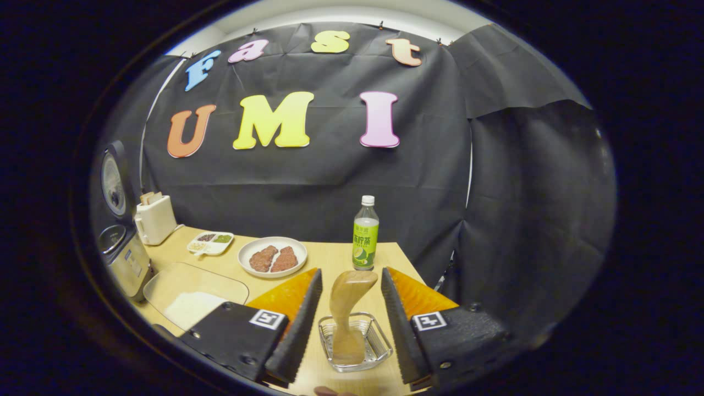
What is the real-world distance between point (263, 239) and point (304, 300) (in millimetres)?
508

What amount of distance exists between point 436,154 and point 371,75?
53.8 centimetres

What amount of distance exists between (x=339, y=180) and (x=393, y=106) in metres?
0.456

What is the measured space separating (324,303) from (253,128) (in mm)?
783

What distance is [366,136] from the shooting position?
69.2 cm

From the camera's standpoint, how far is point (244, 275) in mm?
351

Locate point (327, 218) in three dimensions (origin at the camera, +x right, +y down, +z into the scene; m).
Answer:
(-0.105, 0.080, 0.762)

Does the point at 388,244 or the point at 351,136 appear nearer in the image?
the point at 388,244

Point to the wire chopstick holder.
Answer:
(374, 345)

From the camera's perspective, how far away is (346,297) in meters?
0.112

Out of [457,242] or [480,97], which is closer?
[480,97]

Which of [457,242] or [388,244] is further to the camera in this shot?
[457,242]

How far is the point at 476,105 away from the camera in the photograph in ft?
1.894

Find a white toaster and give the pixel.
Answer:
(155, 220)

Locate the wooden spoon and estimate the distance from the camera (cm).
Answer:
[348,300], 11.3 cm

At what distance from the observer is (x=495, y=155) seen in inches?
21.94

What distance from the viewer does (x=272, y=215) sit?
723mm

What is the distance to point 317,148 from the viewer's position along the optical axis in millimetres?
693

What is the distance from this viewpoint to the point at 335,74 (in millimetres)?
623

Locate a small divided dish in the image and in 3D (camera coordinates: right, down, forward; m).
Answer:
(210,241), at (-0.497, 0.154, 0.460)

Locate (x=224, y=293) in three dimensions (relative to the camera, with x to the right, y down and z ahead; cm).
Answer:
(-28.3, 23.0, 26.6)

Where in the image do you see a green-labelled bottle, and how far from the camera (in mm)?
[365,233], 417 mm
